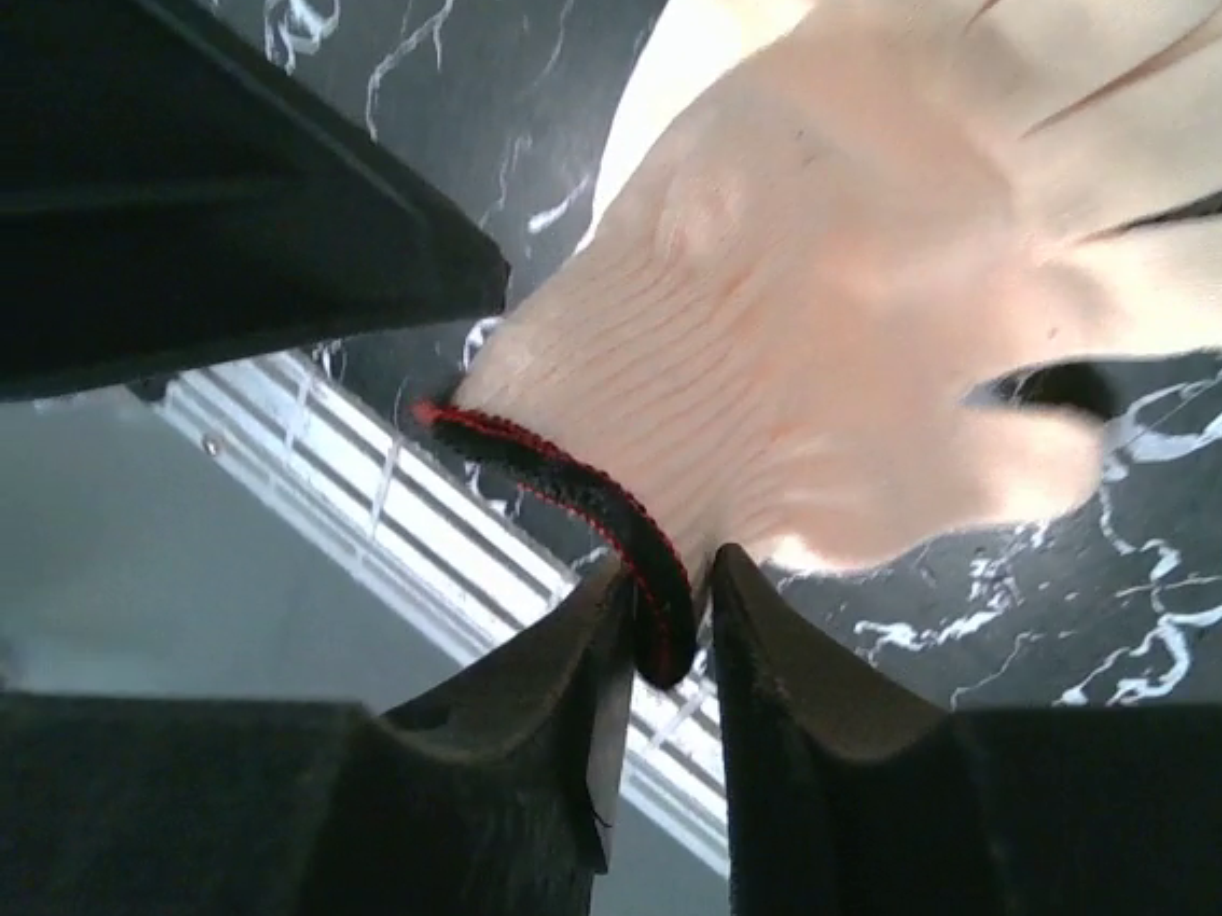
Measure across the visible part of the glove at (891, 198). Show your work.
True size ≈ 13.5 cm
Edges: (774, 42), (1098, 475)
Size in pixels = √((1098 − 774)² + (475 − 42)²) = 541 px
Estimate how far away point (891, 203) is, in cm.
18.7
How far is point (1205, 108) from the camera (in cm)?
17.6
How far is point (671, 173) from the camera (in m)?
0.164
